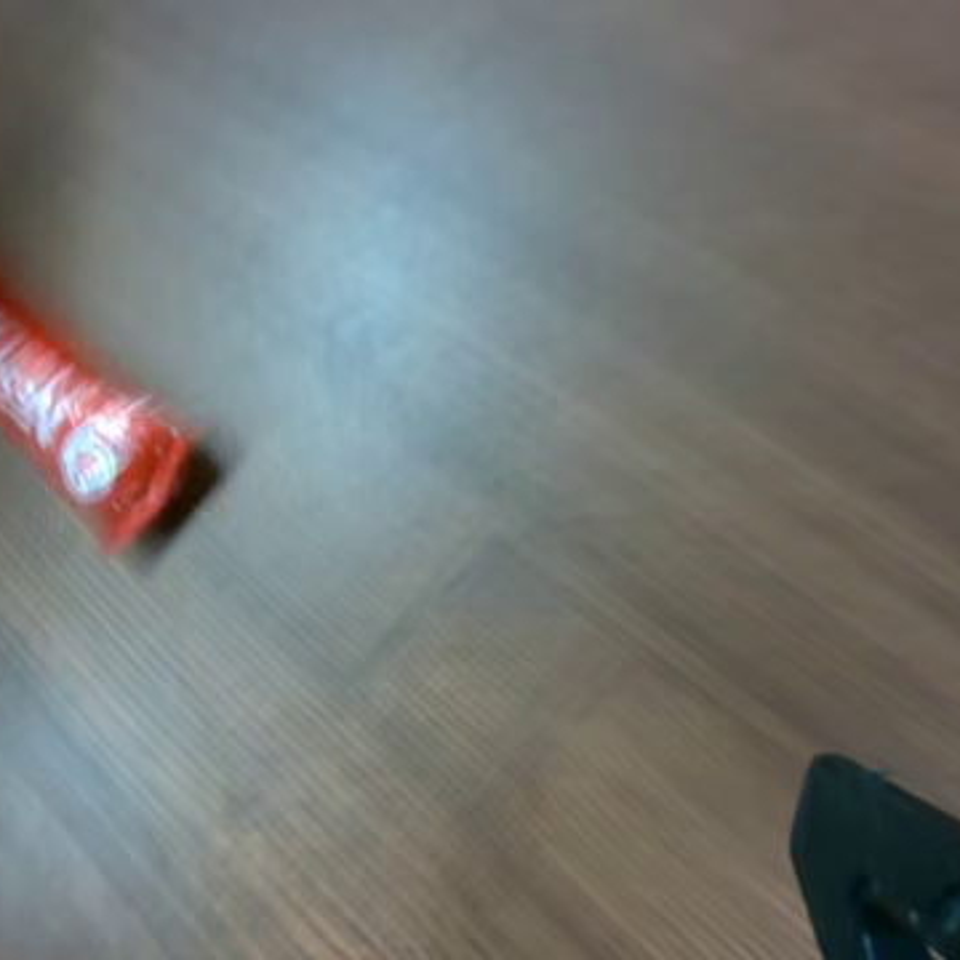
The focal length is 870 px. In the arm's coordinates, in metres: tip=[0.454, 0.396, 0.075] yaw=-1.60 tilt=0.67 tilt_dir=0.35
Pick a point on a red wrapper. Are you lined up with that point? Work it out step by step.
Red wrapper: at (105, 441)
Where the gripper would land if lowered straight down: (500, 726)
Error right in the picture ≈ -0.088 m
Error up in the picture ≈ 0.061 m
Picture right, in the arm's axes = (cos(yaw), sin(yaw)) = (cos(-1.60), sin(-1.60)) = (-0.029, -1.000)
Picture up, in the arm's axes = (-sin(yaw), cos(yaw)) = (1.000, -0.029)
Move = error right × picture right + error up × picture up = -0.088 × (-0.029, -1.000) + 0.061 × (1.000, -0.029) = (0.064, 0.086) m
Goal = tip + move = (0.454, 0.396) + (0.064, 0.086) = (0.518, 0.482) m
Distance to move = √(0.064² + 0.086²) = 0.107 m
Lined up (within 0.02 m)? 0.107 ≥ 0.02, so no
